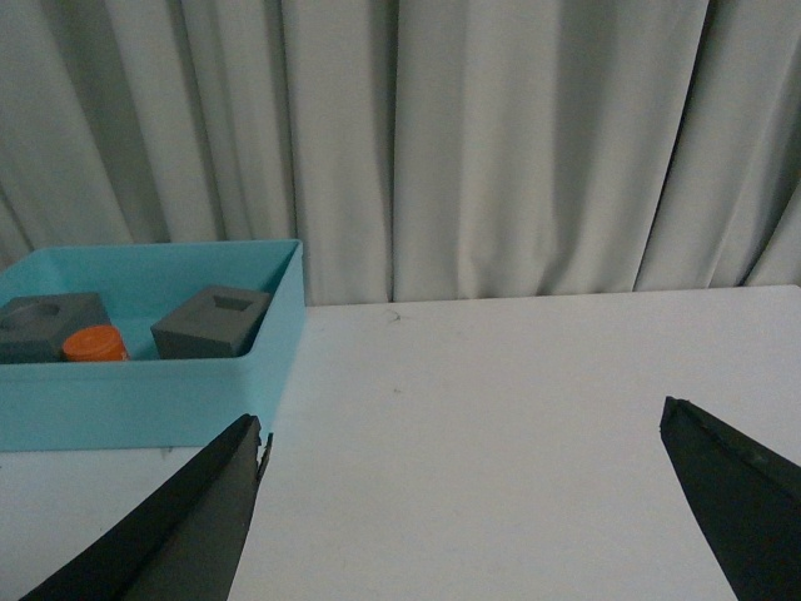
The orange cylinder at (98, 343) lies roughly 44 centimetres from the fingertips.
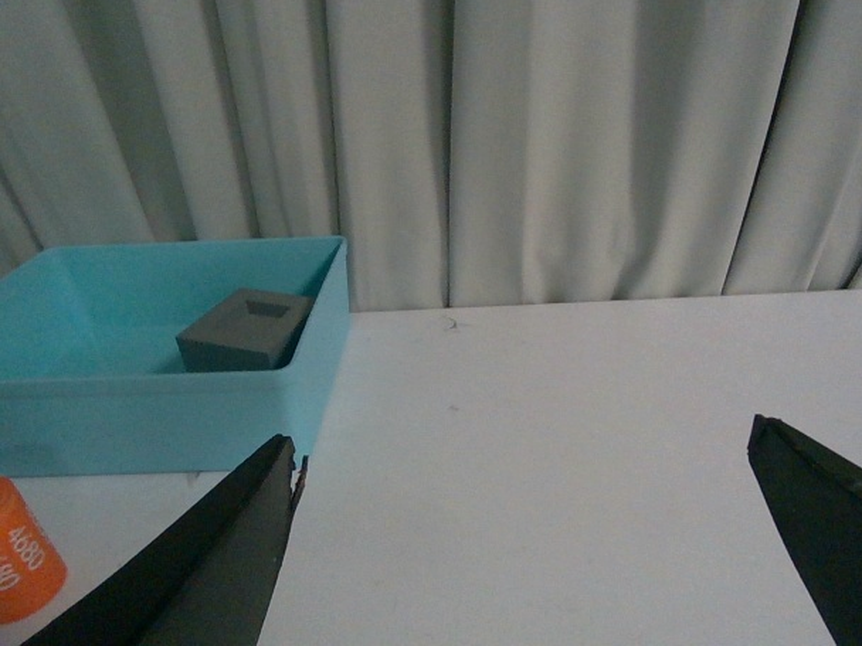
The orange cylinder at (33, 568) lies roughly 38 centimetres from the fingertips.
